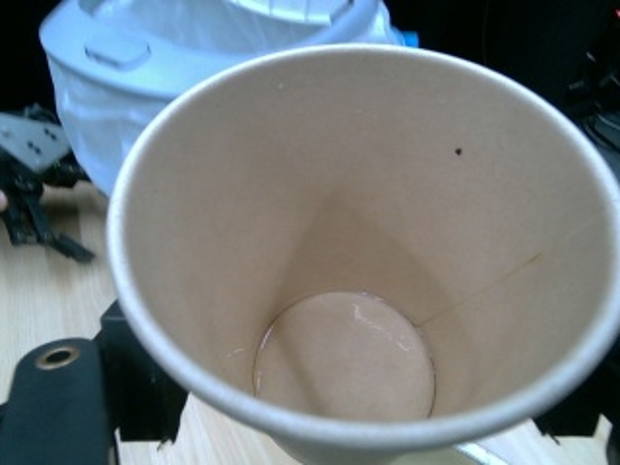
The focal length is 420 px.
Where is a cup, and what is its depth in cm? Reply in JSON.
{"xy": [369, 241], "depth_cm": 14.3}
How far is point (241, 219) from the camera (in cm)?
11.0
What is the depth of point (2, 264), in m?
0.435
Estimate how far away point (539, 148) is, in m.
0.080
